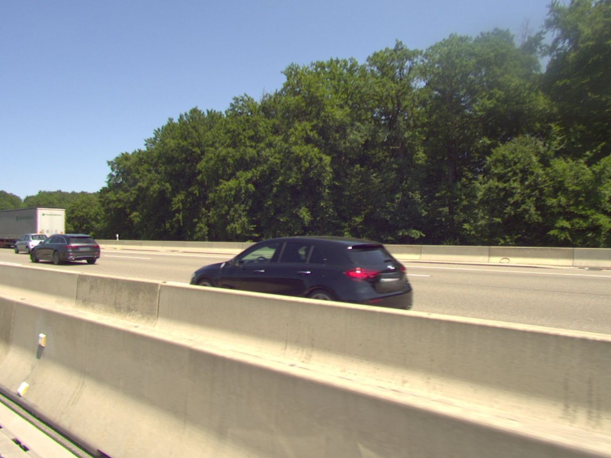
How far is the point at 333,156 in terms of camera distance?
190 ft

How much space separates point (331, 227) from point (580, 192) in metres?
28.7

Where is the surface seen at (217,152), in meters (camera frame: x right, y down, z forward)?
(-11.41, -9.61, 59.73)

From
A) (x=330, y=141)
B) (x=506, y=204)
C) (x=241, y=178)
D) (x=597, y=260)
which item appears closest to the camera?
(x=597, y=260)

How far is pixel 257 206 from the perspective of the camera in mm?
60853

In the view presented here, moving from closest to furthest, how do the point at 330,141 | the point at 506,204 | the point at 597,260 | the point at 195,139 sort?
the point at 597,260 → the point at 506,204 → the point at 330,141 → the point at 195,139

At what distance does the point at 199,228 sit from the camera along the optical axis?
71.9 m

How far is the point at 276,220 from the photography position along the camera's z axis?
177 feet

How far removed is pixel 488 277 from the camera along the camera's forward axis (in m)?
15.8

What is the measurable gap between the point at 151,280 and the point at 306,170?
3961 cm

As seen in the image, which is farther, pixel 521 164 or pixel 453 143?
pixel 453 143

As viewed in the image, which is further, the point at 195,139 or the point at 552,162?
the point at 195,139

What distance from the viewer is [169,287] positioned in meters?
13.1

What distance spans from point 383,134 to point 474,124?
55.0 ft

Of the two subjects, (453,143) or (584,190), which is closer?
(584,190)

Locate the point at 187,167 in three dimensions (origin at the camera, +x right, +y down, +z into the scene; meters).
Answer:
(-18.90, -9.47, 73.39)

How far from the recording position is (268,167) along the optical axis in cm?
5379

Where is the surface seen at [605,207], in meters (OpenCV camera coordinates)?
(22.31, -1.56, 35.34)

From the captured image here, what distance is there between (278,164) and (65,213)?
22.4 m

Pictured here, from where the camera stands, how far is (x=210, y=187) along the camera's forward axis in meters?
62.8

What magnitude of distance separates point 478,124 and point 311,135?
1853cm

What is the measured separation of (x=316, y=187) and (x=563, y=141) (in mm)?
26115

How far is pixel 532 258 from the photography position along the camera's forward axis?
21.2 meters
